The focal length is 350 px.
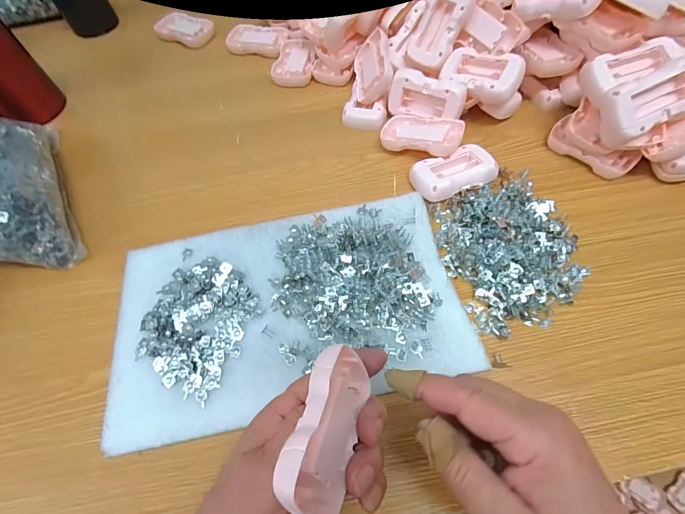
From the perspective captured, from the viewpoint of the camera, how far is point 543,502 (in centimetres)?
16.2

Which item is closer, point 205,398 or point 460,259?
point 205,398

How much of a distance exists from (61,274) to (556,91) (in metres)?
0.594

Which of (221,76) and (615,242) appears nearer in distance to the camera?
(615,242)

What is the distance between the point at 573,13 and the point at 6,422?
673 millimetres

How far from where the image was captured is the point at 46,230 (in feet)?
1.137

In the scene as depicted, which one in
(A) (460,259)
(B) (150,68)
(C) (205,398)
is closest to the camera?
(C) (205,398)

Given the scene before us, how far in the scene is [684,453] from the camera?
26.0 centimetres

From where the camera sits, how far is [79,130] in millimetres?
468

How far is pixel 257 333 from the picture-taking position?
310mm

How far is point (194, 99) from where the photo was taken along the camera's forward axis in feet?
1.617

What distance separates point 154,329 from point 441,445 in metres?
0.254

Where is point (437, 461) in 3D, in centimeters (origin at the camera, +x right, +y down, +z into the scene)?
(5.1, 10.9, 19.0)

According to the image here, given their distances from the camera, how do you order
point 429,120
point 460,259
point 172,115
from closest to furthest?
1. point 460,259
2. point 429,120
3. point 172,115

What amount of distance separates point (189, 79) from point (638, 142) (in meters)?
0.568

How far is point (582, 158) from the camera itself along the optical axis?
39.0cm

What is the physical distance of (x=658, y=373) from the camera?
0.290 meters

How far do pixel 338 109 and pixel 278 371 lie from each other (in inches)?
13.17

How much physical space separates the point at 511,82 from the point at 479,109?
5.7 centimetres

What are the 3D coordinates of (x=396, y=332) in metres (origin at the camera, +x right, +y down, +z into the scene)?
(0.046, 0.064, 0.301)

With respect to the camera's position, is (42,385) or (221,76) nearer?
(42,385)

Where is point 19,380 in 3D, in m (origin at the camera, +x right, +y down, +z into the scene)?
(-0.288, 0.110, 0.316)

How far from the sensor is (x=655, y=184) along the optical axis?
384mm
